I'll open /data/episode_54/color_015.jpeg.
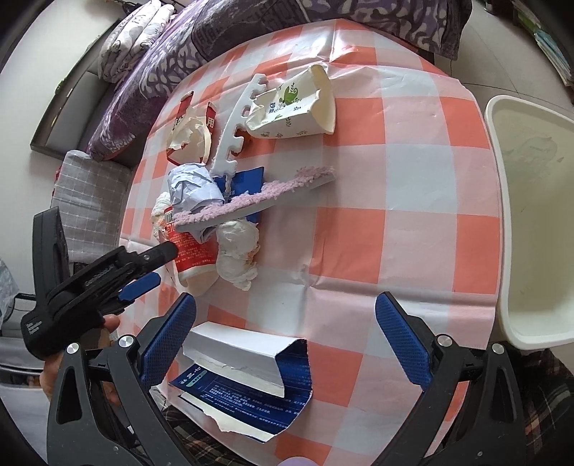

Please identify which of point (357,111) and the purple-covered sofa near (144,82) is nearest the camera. Point (357,111)
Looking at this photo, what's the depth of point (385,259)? Roughly 148mm
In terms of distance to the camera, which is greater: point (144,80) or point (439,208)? Point (144,80)
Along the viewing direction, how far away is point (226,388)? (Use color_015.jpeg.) Roughly 172mm
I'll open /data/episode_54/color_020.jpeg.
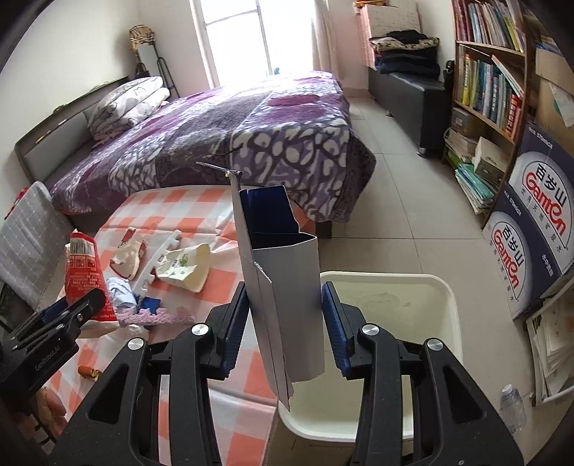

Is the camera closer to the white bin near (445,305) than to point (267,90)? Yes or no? Yes
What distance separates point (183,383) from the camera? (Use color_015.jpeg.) Roughly 175mm
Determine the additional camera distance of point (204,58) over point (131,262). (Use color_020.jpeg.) Roughly 1488mm
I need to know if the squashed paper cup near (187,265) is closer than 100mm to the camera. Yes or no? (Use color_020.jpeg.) No
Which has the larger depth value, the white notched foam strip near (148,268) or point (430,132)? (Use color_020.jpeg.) Point (430,132)
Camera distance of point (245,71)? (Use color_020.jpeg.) Roughly 2030mm
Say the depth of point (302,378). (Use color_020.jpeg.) Roughly 115mm
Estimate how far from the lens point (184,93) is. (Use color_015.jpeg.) Roughly 370mm
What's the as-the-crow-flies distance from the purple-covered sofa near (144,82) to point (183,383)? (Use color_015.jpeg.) Roughly 754mm
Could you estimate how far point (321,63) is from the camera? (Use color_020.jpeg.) Roughly 1692mm
